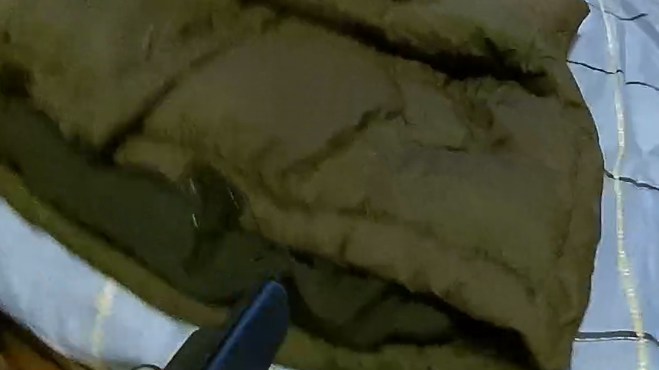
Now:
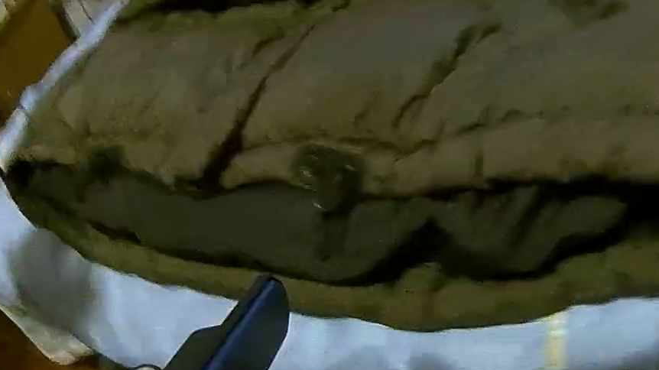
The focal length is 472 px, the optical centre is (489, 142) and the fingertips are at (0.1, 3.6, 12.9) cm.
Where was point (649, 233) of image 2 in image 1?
[466, 347]
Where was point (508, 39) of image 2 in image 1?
[406, 130]
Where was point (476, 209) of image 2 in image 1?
[330, 281]
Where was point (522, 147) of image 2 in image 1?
[384, 249]
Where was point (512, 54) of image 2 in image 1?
[405, 149]
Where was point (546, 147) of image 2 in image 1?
[403, 258]
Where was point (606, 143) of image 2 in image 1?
[454, 275]
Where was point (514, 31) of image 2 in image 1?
[413, 124]
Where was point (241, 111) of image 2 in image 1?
[151, 98]
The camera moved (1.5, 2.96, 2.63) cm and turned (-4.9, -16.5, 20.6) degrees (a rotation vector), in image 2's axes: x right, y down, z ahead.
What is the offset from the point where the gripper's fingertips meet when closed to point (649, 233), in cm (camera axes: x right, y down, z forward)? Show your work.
In image 1: (466, 347)
Lens distortion: too large to triangulate
Estimated depth: about 17.6 cm
Right of the camera: about 6.3 cm
Down from the camera: about 3.6 cm
From the fingertips = (right, down, depth) - fingertips = (6.3, 3.6, 17.6) - (0.1, 3.6, 12.9) = (6.2, 0.0, 4.7) cm
Would the fingertips close on that exact spot? no
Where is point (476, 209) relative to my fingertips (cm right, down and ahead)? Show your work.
In image 1: (330, 281)
Lens distortion: too large to triangulate
Estimated depth: about 18.8 cm
Right of the camera = (x - centre x) * depth / focal length = (476 - 489) * 18.8 / 472 = -0.5 cm
Down from the camera = (y - centre y) * depth / focal length = (209 - 142) * 18.8 / 472 = 2.7 cm
From the fingertips = (right, down, depth) - fingertips = (-0.5, 2.7, 18.8) - (0.1, 3.6, 12.9) = (-0.6, -0.9, 5.9) cm
Would the fingertips close on that exact spot? no
